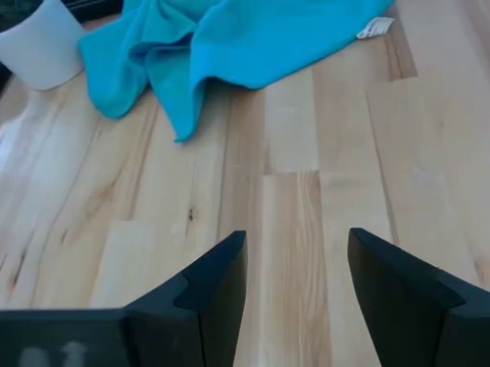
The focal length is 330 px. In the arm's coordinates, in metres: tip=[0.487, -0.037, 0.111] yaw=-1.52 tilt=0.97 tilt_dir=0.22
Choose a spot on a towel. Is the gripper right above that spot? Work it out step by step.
Towel: pixel (232, 41)
Where the gripper would land: (325, 319)
Gap right in the image ≈ -0.065 m
Gap up in the image ≈ 0.269 m
Image right, in the arm's axes = (cos(yaw), sin(yaw)) = (cos(-1.52), sin(-1.52)) = (0.051, -0.999)
Image up, in the arm's axes = (-sin(yaw), cos(yaw)) = (0.999, 0.051)
Move = gap right * image right + gap up * image up = -0.065 * (0.051, -0.999) + 0.269 * (0.999, 0.051) = (0.265, 0.079) m
Target = tip + move = (0.487, -0.037) + (0.265, 0.079) = (0.752, 0.042) m
Distance to move = sqrt(0.265^2 + 0.079^2) = 0.277 m
Lined up (within 0.02 m)? 0.277 >= 0.02, so no
